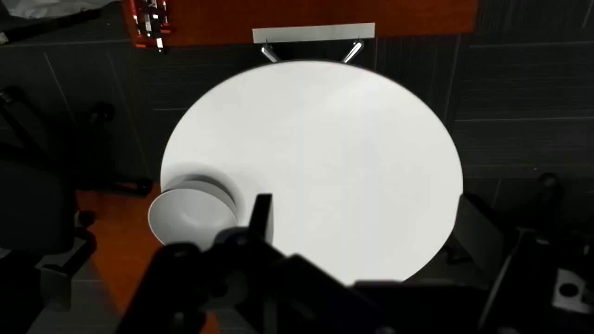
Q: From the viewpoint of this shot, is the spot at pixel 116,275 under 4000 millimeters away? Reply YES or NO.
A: YES.
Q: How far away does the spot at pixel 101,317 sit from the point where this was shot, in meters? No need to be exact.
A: 2.08 meters.
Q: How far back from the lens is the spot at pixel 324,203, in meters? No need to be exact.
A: 0.70 meters.
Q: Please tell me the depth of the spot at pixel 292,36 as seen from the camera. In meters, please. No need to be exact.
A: 1.22 meters.
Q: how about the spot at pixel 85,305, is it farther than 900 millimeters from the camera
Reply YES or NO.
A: YES.
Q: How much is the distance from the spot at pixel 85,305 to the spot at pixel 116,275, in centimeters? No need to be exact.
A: 39 centimeters.
